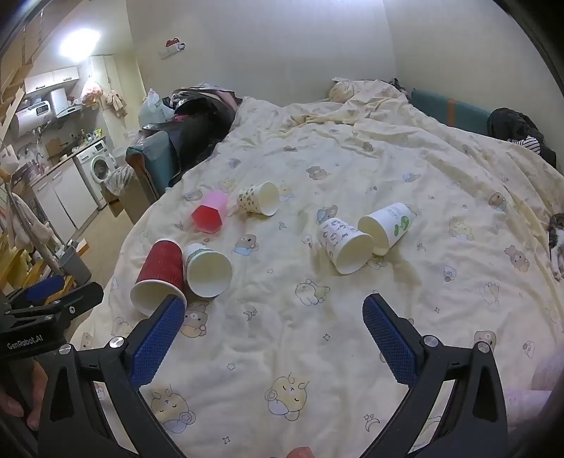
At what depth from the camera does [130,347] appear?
6.1 centimetres

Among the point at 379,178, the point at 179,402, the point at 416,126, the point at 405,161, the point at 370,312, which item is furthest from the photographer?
the point at 416,126

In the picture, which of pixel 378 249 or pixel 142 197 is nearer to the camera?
pixel 378 249

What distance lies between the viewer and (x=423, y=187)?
1.359 ft

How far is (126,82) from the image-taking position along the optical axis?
84.01 inches

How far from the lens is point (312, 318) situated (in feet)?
0.869

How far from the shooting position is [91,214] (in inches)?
77.64

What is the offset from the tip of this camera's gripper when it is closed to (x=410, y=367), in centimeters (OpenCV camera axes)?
(4.7, 1.0, -7.6)

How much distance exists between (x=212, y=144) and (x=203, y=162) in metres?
0.377

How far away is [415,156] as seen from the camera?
0.541 metres

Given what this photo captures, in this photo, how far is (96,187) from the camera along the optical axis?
200.0 centimetres

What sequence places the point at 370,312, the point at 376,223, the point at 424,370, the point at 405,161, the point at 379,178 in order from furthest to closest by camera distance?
the point at 405,161, the point at 379,178, the point at 376,223, the point at 370,312, the point at 424,370

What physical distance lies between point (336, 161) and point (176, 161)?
1.742 feet

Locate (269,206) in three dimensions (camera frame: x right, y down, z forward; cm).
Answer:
(-0.8, -5.8, 44.6)

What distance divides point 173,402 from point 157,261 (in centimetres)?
20.2

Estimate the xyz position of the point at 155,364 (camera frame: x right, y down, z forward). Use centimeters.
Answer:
(-5.0, 5.5, 7.0)

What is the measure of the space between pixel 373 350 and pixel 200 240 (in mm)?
371

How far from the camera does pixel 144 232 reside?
416mm

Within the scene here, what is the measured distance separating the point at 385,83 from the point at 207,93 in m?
1.125

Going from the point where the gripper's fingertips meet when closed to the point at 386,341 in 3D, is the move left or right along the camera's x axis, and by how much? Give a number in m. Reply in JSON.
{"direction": "right", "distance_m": 0.047}

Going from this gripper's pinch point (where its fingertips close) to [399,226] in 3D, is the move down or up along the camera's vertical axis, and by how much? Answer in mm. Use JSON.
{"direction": "up", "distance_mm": 49}

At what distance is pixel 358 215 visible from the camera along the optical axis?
38.7 cm

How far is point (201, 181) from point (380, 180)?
456 millimetres

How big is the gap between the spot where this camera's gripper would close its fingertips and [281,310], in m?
0.169

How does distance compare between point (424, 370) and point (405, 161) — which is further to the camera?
point (405, 161)

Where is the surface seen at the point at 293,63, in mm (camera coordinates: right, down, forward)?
(150, -1265, 1233)

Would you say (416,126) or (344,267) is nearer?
(344,267)
